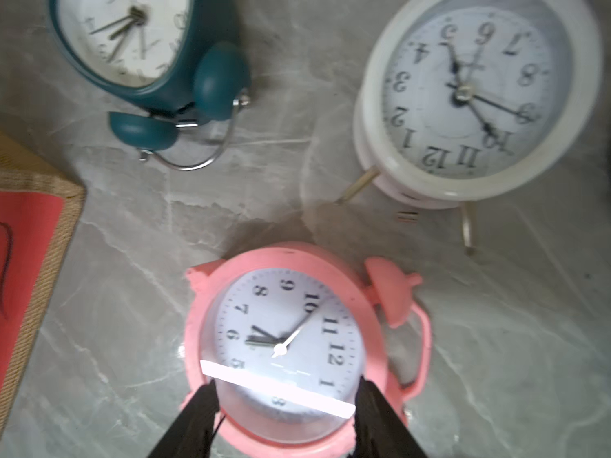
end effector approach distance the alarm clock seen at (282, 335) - 4.6 cm.
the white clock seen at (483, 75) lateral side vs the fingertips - Right.
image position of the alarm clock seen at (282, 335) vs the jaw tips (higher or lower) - Higher.
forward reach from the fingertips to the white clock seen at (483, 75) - 6.8 cm.
